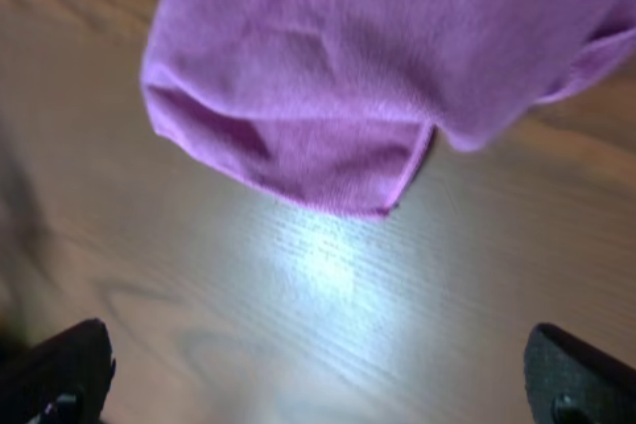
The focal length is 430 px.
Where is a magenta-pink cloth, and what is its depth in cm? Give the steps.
Position in the image: (318, 58)
Opposite edges: (143, 89), (582, 89)
Size in pixels = 582 - 143 = 439 px
True size ~ 21.9 cm
Distance from the camera = focal length * true size / size in pixels = 430 * 21.9 / 439 = 21.5 cm
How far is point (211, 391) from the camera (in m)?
0.34
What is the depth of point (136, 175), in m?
0.32
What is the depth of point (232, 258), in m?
0.30
